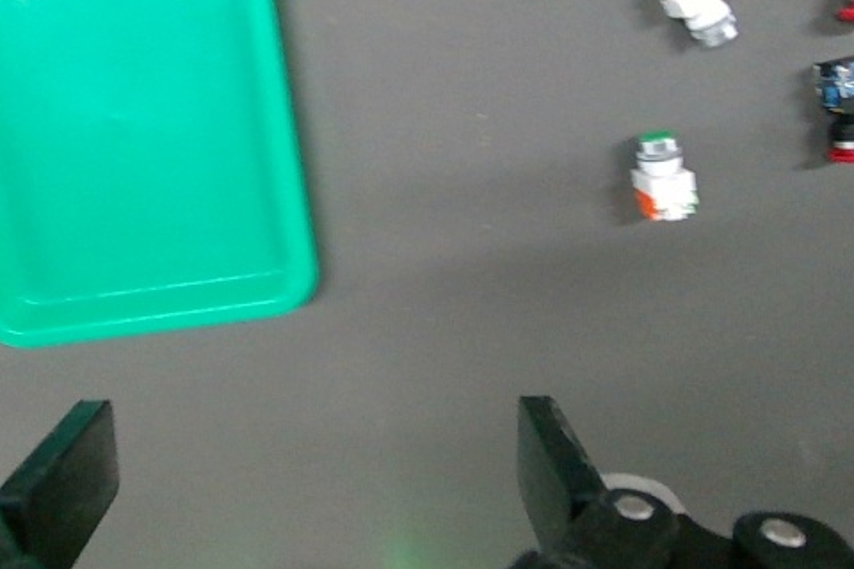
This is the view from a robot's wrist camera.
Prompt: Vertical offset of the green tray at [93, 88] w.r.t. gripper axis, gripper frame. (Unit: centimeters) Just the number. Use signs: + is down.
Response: -10.2

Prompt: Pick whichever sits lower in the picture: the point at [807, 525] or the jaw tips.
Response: the point at [807, 525]

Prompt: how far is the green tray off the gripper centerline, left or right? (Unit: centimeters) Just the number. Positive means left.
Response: +18.8

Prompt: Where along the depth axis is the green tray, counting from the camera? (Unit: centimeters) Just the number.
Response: 50.4

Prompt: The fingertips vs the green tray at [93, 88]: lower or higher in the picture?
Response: lower

